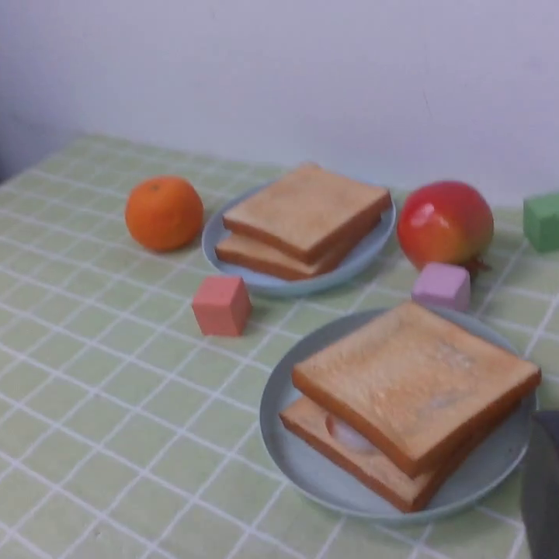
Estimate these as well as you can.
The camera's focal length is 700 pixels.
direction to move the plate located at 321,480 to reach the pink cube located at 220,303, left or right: left
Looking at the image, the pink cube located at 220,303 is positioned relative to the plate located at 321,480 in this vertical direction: up.
